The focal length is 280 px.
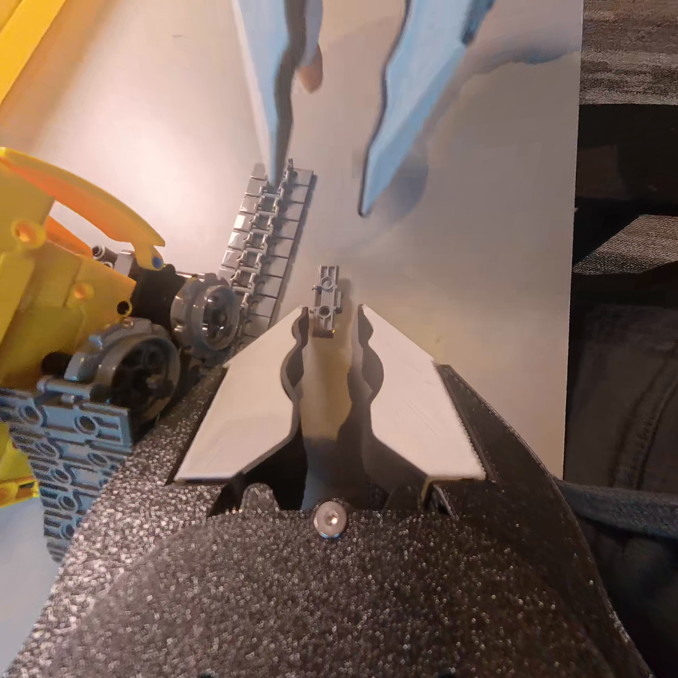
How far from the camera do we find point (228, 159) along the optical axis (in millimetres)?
184

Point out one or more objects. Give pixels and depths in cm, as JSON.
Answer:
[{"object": "yellow bin", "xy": [22, 47], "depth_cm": 20.7}]

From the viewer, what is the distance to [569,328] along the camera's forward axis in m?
0.15

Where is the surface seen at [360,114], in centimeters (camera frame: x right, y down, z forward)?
(1.4, -14.5, 18.4)

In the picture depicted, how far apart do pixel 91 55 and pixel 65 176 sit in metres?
0.24

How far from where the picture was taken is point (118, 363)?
84 mm

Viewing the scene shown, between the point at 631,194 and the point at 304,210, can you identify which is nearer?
the point at 304,210

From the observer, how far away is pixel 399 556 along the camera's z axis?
47 millimetres

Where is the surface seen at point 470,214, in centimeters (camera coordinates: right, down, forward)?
(7.6, -7.2, 16.3)

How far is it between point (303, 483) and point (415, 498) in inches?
3.67

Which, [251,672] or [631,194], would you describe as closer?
[251,672]

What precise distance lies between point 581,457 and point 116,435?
17.5 centimetres

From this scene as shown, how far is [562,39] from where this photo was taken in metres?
0.18

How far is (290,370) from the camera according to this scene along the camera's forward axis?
0.327 ft

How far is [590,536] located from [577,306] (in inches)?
4.37

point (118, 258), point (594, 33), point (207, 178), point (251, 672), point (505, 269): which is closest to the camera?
point (251, 672)

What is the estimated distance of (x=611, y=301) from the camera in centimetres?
14.8

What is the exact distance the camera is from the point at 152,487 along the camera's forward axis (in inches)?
2.39
